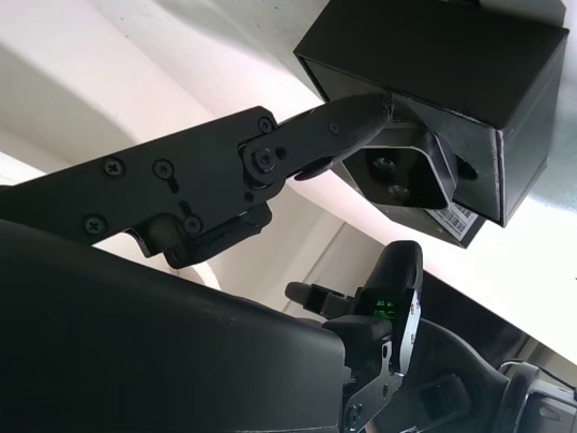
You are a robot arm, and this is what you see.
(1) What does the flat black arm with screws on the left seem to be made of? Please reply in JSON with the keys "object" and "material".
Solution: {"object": "flat black arm with screws", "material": "metal"}
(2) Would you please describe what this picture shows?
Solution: A black mechanical gripper is close to a dark box with a barcode label, which rests on a pale surface, with more black equipment at the lower right.
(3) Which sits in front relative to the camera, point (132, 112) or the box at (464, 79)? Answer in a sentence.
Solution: I'd say the box at (464, 79).
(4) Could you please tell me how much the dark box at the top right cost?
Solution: The photo doesn't show what the box cost, so I can't tell.
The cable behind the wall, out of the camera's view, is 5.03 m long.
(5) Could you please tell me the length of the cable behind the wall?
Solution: 5.03 m
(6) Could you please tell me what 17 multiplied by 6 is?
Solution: It is 102.
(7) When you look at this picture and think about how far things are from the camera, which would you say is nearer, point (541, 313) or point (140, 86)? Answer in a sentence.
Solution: The nearer one is point (541, 313).
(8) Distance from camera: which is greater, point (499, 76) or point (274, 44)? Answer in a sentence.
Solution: Point (274, 44) is more distant.
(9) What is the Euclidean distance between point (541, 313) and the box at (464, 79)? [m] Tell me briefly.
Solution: ~0.452 meters
